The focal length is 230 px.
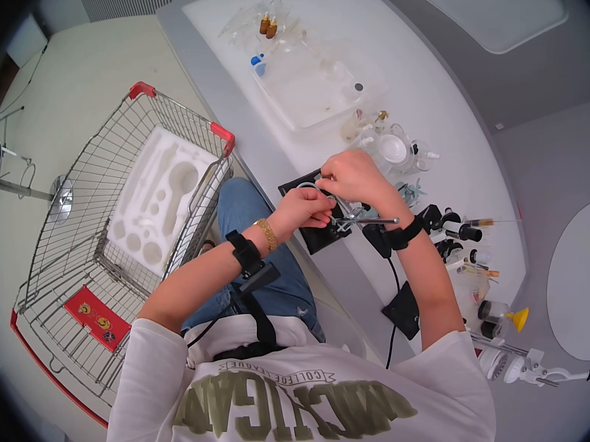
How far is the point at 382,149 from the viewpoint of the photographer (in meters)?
0.55

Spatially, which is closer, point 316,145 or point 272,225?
point 272,225

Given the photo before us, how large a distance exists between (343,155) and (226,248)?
0.24 m

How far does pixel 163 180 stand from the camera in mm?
661

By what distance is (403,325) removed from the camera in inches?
25.93

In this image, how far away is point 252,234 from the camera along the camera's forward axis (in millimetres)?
357

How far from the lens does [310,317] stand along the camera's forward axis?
0.43 meters

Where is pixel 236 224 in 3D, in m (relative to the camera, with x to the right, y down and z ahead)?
(-0.153, 0.010, 0.589)

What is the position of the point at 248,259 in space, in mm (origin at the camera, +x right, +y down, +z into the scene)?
(-74, 60, 350)

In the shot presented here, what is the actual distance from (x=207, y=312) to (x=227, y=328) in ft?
0.21

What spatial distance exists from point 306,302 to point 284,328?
0.436 ft

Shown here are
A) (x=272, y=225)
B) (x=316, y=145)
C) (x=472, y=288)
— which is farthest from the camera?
(x=472, y=288)

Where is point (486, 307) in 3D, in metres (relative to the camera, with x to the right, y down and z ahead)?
(0.942, 0.441, 0.779)

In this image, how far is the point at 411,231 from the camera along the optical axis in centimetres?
33.4

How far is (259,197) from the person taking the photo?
0.64 meters

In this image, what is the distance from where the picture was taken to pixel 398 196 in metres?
0.35

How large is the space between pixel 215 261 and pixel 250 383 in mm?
186

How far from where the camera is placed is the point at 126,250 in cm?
65.7

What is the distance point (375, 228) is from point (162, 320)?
37.3cm

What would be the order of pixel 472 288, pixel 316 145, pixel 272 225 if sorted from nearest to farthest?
pixel 272 225 → pixel 316 145 → pixel 472 288

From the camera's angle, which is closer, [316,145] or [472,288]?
[316,145]

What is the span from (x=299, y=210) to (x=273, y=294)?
19.5 cm
